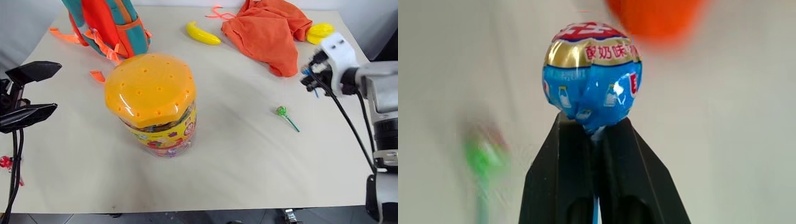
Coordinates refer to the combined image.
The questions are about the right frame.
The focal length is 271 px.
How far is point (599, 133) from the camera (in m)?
0.075
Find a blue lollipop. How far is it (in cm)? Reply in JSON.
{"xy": [592, 76], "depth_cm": 6.7}
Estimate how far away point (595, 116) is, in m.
0.071
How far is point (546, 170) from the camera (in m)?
0.065
